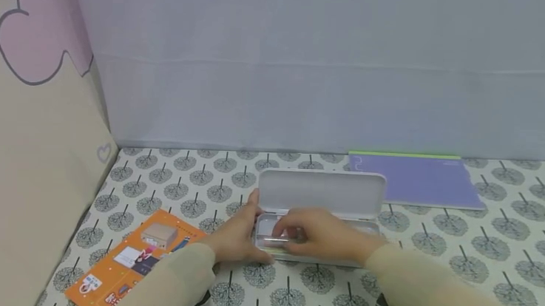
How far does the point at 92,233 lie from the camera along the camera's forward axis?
0.586 metres

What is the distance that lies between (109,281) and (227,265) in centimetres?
18.9

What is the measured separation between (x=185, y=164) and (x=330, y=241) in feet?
1.264

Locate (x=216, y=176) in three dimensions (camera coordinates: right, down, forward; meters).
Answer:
(-0.115, 0.053, 0.714)

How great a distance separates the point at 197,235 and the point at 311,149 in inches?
12.75

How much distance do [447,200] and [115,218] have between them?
1.972 ft

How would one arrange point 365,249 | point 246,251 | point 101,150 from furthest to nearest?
point 101,150, point 246,251, point 365,249

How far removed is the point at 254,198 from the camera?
587mm

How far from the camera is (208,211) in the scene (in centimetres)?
64.1

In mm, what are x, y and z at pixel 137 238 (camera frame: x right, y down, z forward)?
(-231, 164, 570)

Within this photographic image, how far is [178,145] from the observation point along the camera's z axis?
77.5 centimetres

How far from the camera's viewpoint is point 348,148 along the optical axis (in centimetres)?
76.7

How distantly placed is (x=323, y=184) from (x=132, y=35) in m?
0.455

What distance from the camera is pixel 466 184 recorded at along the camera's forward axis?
2.347ft

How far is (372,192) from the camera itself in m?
0.603

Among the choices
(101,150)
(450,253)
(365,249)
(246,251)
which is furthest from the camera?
(101,150)

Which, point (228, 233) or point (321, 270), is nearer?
point (228, 233)

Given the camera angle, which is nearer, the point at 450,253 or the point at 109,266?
the point at 109,266

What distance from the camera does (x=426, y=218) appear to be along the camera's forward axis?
0.651 metres

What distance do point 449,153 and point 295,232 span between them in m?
0.393

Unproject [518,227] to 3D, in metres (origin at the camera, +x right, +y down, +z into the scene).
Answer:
(0.389, 0.135, 0.642)

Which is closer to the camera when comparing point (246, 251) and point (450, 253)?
point (246, 251)

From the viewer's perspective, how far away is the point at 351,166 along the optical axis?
0.742 meters
